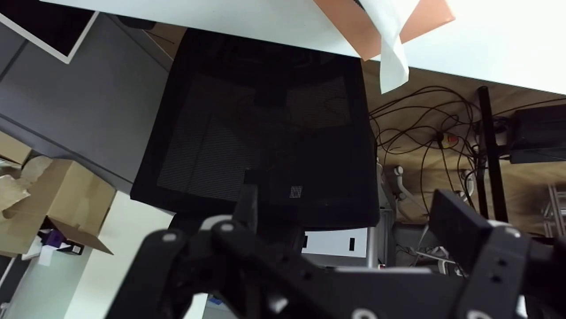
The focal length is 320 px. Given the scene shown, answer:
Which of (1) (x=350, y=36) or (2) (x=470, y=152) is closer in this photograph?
(1) (x=350, y=36)

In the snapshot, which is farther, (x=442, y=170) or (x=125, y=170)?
(x=442, y=170)

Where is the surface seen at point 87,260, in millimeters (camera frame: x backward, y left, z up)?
(-1201, 726, -367)

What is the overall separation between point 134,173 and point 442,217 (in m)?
1.495

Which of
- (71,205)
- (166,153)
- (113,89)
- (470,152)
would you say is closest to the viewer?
(166,153)

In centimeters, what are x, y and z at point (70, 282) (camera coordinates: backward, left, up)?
(-116.9, 77.0, -43.7)

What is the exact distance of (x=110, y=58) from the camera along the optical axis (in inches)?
54.45

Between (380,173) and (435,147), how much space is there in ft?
1.294

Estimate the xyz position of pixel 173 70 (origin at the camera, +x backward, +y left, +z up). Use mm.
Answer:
(-741, 254, 207)

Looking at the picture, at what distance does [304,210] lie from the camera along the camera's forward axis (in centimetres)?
66.9

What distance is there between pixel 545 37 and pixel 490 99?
1225 millimetres

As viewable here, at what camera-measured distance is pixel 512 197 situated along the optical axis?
247.9 cm

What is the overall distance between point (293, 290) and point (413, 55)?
58.8cm

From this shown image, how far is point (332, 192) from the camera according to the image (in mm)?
672

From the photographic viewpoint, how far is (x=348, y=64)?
723 mm

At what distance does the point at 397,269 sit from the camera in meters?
0.098

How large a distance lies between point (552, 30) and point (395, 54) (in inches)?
15.12

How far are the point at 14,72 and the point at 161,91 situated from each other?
0.618 meters

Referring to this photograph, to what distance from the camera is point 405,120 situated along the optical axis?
73.08 inches

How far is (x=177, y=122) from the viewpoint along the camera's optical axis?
74.9 centimetres

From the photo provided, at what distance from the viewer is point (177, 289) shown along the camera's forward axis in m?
0.101

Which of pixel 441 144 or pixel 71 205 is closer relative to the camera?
pixel 71 205

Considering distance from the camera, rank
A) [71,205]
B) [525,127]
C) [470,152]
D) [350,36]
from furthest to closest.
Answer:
[470,152] → [525,127] → [71,205] → [350,36]
